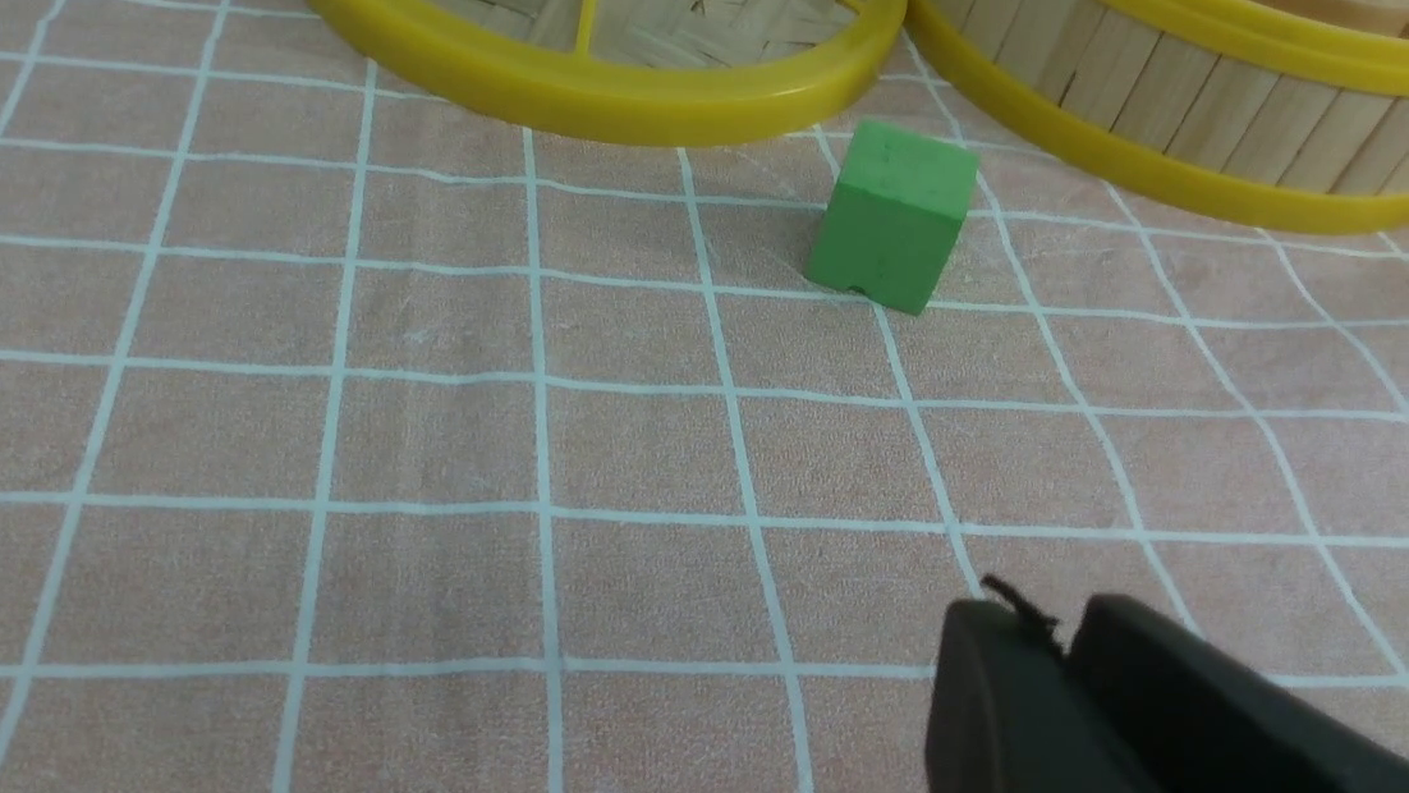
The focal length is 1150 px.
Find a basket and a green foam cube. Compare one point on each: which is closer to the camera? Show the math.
Basket: pixel (1219, 101), depth: about 34.4 cm
Green foam cube: pixel (900, 201), depth: about 28.9 cm
Compare the depths: 28.9 < 34.4
Closer to the camera: green foam cube
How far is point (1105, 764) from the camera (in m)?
0.09
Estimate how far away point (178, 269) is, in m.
0.28
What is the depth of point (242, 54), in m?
0.34
